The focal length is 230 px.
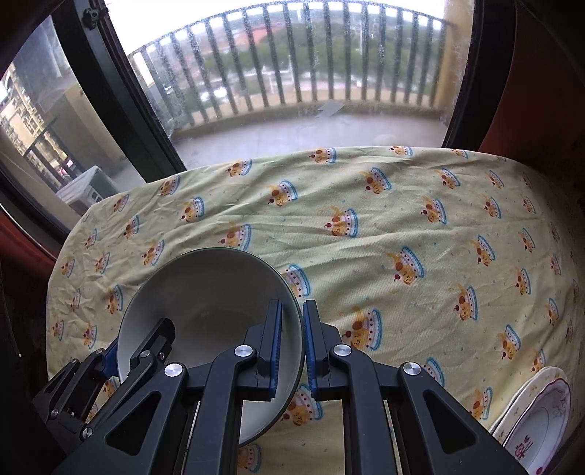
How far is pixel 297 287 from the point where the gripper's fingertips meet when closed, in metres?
0.080

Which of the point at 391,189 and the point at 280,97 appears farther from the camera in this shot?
the point at 280,97

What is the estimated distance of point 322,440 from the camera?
0.141m

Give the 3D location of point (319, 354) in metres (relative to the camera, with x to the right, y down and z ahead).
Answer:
(0.011, 0.039, 0.078)

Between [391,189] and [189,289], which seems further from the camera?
[391,189]

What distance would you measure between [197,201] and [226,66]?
295mm

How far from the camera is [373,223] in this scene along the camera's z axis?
0.232m

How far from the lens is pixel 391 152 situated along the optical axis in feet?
0.902

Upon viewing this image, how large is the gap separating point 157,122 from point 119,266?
1.173 feet

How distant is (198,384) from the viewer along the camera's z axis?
0.210ft

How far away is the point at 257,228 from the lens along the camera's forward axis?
247 mm

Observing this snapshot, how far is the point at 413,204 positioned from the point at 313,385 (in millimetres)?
239

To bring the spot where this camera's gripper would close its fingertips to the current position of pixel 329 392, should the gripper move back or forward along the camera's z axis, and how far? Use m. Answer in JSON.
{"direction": "back", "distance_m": 0.064}

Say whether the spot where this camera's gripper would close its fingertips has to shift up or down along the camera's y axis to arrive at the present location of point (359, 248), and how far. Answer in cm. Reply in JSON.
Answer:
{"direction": "up", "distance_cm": 3.9}

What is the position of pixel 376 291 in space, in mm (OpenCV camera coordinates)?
(80, 38, 198)

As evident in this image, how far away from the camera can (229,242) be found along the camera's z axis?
0.243m

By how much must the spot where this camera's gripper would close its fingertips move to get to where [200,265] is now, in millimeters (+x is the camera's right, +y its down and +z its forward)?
(-60, -27, 9)

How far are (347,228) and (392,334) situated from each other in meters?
0.117

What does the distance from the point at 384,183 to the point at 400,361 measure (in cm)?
20.4

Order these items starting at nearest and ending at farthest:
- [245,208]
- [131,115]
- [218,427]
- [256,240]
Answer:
1. [218,427]
2. [256,240]
3. [245,208]
4. [131,115]

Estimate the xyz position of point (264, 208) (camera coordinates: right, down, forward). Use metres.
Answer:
(-0.030, -0.050, 0.259)

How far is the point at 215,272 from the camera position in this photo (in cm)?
13.8

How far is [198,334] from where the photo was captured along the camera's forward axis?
0.145m

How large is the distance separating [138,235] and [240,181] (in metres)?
0.168

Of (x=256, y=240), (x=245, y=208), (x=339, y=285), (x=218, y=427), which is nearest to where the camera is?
(x=218, y=427)

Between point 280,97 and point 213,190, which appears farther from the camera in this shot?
point 280,97

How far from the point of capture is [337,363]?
2.89 inches
